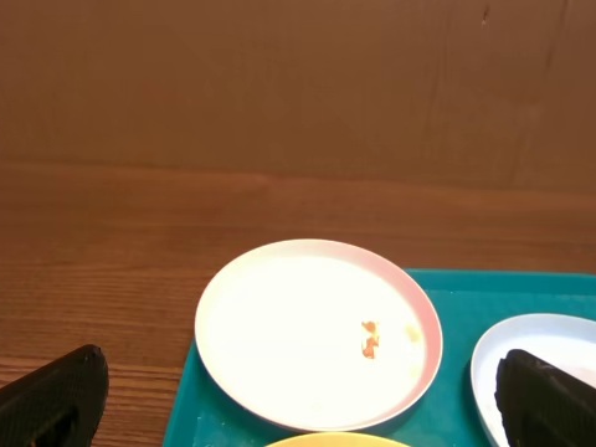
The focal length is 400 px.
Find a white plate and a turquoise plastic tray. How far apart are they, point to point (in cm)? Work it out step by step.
White plate: pixel (292, 298), depth ≈ 35.2 cm
Turquoise plastic tray: pixel (477, 298), depth ≈ 38.3 cm
Difference in the image plane ≈ 17.6 cm
Depth difference = 38.3 − 35.2 = 3.1 cm
Distance = √(difference in the image plane² + depth difference²) = √(17.6² + 3.1²) = 17.9 cm
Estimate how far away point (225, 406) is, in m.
0.268
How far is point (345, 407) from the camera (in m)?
0.269
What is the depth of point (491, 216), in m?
0.533
